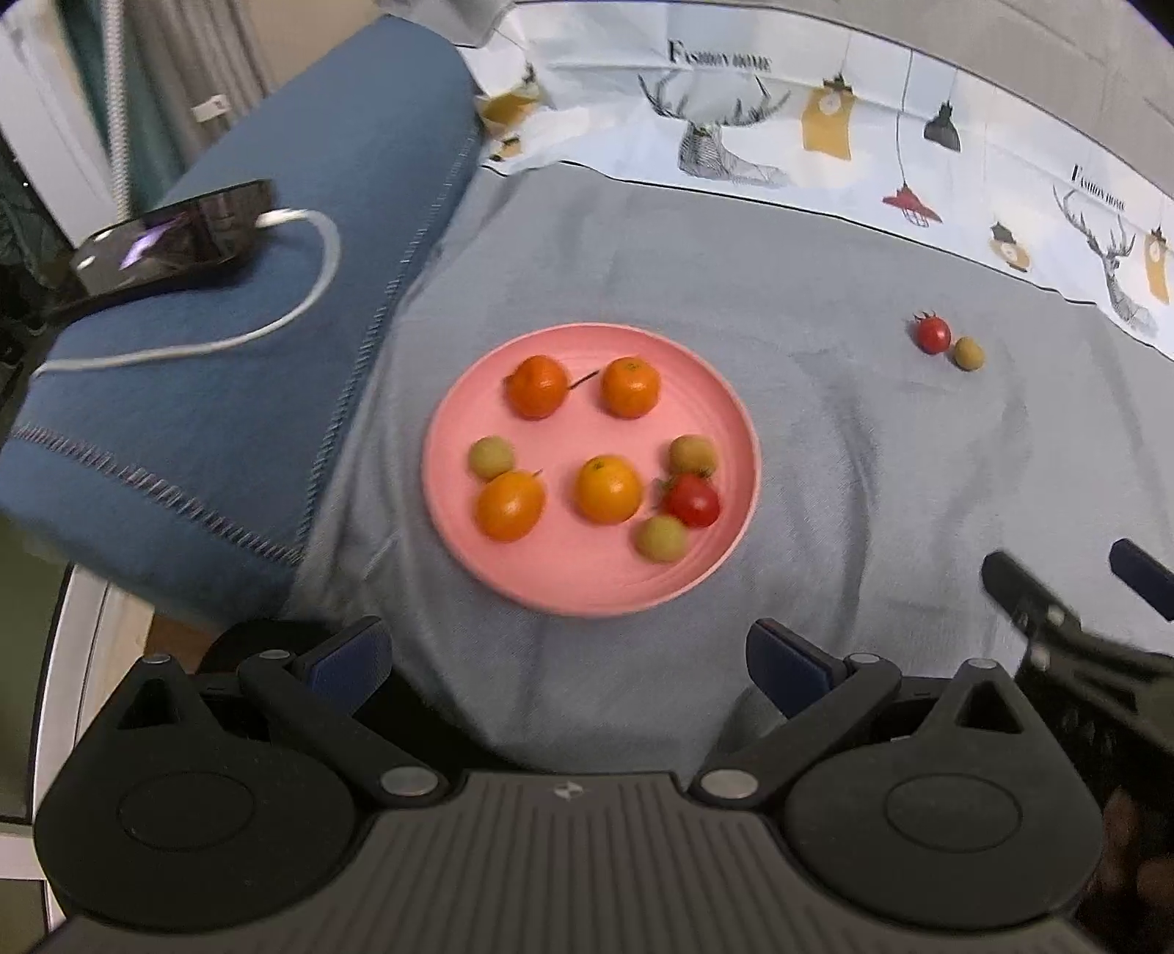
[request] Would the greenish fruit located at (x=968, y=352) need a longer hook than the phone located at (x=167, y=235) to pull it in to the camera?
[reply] yes
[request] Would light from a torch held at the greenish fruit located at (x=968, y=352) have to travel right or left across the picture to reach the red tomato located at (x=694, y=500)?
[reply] left
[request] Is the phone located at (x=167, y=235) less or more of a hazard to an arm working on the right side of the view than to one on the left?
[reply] less
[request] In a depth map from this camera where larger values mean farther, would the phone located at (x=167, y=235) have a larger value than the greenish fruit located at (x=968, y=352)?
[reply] no
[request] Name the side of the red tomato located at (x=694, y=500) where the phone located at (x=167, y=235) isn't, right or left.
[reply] right
